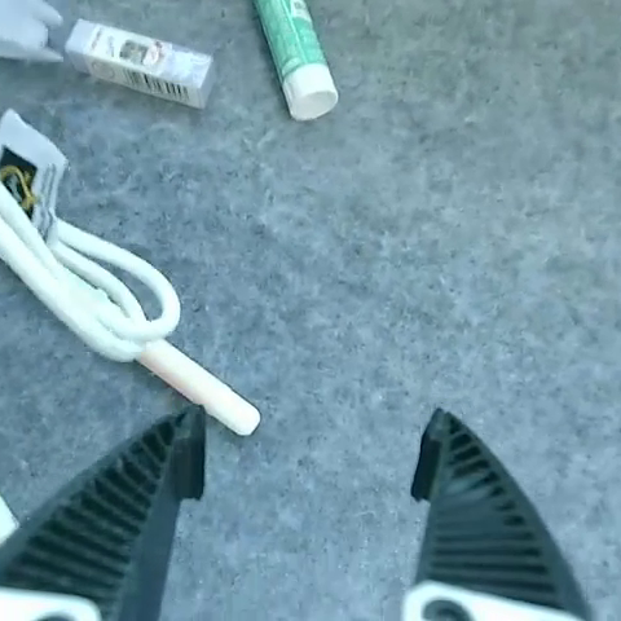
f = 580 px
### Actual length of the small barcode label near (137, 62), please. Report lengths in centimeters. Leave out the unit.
6.2

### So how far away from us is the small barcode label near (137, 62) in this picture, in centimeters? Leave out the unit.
23.4

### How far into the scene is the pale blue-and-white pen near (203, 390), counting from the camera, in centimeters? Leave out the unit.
20.8

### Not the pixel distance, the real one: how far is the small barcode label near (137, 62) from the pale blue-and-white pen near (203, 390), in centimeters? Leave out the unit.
13.3

